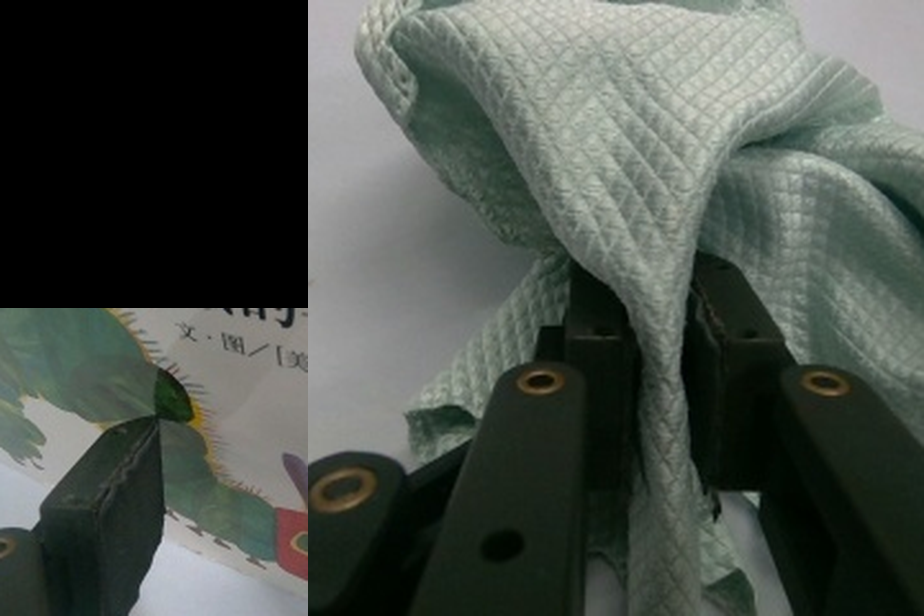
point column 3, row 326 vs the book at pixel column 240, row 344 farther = point column 3, row 326
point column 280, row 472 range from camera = 3 in
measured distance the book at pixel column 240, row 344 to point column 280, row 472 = 1 in
